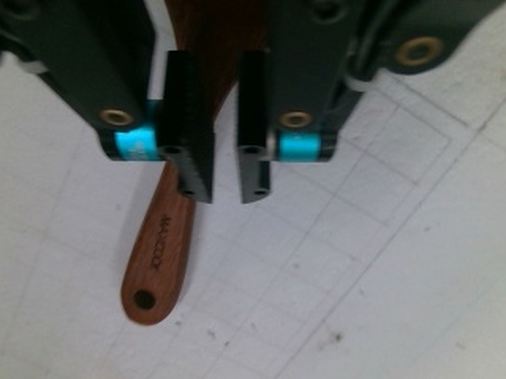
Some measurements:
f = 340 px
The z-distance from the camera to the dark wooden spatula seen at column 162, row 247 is 125 millimetres.
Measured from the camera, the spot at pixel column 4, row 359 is 179 millimetres away.
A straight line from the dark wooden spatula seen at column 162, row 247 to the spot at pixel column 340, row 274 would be 76 millimetres long.
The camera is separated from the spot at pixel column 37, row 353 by 176 millimetres.
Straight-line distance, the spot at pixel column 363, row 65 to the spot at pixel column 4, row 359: 221 millimetres.
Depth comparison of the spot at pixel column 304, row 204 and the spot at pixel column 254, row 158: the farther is the spot at pixel column 304, row 204.
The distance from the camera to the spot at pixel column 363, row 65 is 56 millimetres.
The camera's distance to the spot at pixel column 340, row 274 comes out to 147 millimetres.
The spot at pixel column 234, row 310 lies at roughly 158 millimetres from the camera.
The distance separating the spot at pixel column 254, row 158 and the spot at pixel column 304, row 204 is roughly 63 millimetres.
